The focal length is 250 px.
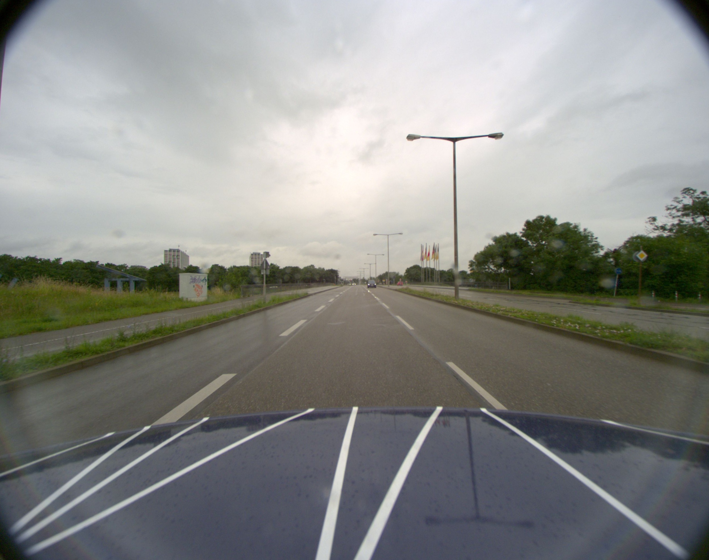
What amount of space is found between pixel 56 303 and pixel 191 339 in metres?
9.58

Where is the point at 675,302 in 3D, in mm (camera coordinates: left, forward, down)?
(-26343, 20510, 1591)

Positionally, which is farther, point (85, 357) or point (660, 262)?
point (660, 262)

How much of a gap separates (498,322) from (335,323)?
19.7 ft

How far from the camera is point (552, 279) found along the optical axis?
29.9 m

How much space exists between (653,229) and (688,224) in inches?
227

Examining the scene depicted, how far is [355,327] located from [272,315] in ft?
19.2

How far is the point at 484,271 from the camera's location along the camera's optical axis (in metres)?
45.8

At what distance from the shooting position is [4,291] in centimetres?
1380

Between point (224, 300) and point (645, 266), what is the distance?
35.3 m

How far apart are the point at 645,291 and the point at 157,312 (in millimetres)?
38067

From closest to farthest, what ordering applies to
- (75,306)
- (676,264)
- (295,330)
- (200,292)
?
1. (295,330)
2. (75,306)
3. (200,292)
4. (676,264)

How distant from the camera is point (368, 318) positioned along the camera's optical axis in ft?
35.8

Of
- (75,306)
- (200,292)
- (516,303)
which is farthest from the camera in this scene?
(200,292)

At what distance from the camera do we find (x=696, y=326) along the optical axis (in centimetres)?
832

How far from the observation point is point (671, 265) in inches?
839

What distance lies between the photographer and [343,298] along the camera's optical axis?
77.0ft

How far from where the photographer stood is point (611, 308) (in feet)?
45.6

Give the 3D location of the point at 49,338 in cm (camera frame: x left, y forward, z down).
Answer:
(912, 742, 167)

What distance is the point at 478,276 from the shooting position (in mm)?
47726

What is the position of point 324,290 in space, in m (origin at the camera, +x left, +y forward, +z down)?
(4.99, 40.14, 1.24)

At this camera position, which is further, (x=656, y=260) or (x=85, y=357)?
(x=656, y=260)

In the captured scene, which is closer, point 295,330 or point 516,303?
point 295,330
